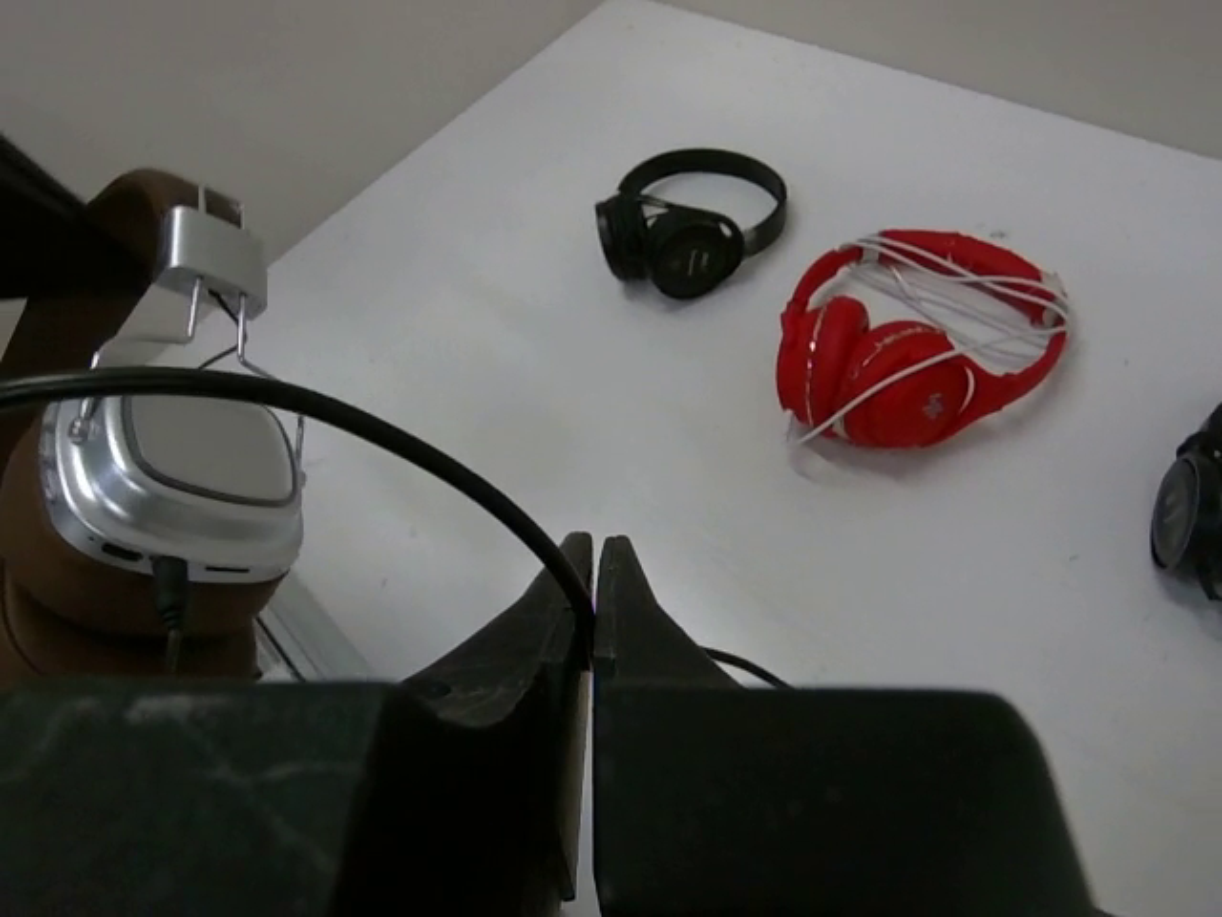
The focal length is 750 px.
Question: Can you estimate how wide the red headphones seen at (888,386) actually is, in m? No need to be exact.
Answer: 0.18 m

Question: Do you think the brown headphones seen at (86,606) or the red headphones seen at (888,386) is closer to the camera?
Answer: the brown headphones

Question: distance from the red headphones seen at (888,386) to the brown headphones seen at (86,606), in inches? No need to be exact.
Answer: 16 in

